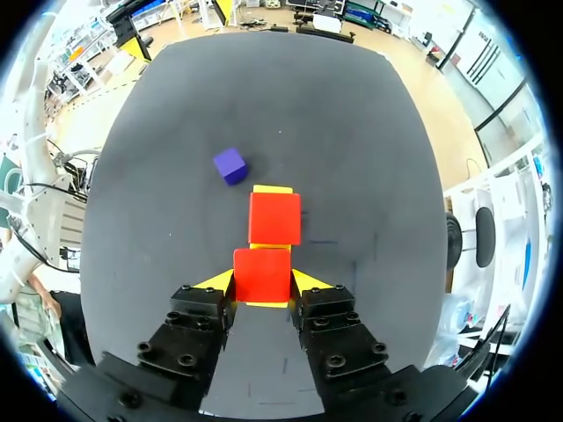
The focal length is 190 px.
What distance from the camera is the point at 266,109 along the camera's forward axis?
26.6 centimetres

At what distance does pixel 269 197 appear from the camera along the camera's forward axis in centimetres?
10.8

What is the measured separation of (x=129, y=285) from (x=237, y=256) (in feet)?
0.758

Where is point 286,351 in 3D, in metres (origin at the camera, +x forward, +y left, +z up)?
(0.183, -0.021, -0.188)

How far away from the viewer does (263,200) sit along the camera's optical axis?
107 millimetres

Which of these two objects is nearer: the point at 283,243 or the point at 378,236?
the point at 283,243

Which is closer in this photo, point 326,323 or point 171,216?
point 326,323

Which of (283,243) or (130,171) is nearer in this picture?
(283,243)

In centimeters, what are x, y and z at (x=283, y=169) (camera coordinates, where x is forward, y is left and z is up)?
(24.1, -1.8, 4.7)

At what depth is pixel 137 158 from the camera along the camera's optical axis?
246 mm

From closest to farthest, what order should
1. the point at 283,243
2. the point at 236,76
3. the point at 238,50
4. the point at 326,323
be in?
1. the point at 326,323
2. the point at 283,243
3. the point at 236,76
4. the point at 238,50

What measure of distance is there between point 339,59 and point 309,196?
0.357 metres

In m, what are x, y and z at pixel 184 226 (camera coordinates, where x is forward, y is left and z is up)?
(0.221, 0.110, -0.028)

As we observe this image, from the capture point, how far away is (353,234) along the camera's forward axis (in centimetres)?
22.1

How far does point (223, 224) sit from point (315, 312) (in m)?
0.173

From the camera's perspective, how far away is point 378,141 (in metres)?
0.256

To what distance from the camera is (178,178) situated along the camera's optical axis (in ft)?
0.777

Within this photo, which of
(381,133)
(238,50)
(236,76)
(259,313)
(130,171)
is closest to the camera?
(259,313)

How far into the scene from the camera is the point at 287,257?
0.330 feet

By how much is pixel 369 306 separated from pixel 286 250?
19.3 centimetres

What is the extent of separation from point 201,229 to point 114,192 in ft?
0.596

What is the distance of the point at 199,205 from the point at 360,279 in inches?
9.03

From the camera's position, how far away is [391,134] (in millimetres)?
261
